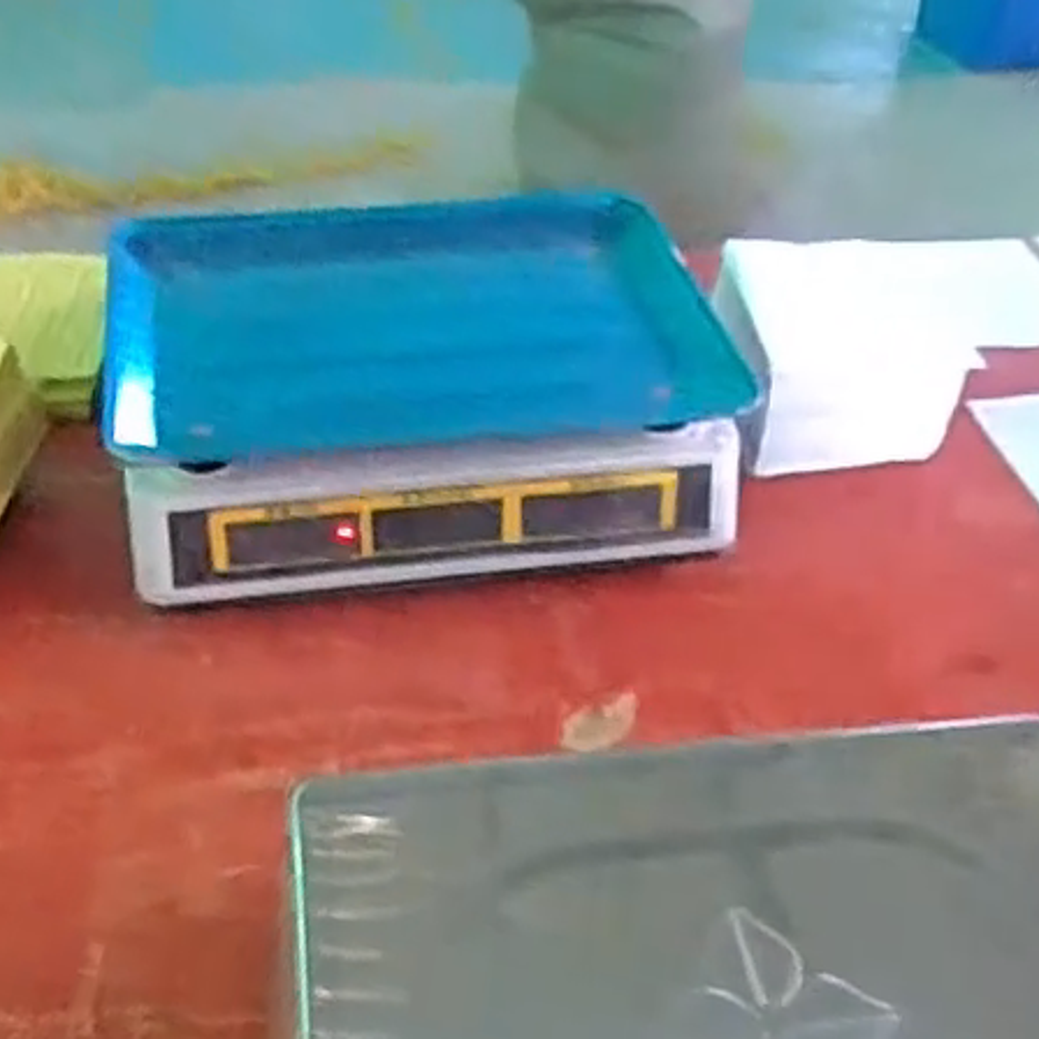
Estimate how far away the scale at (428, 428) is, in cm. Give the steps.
Endpoints: (98, 432), (750, 365)
Actual size ≈ 37.9 cm
Size in pixels = √((750 - 98)² + (432 - 365)²) = 655 px
Focal length ≈ 1310 px
Depth = focal length · actual size / size in pixels = 1310 · 37.9 / 655 = 75.8 cm
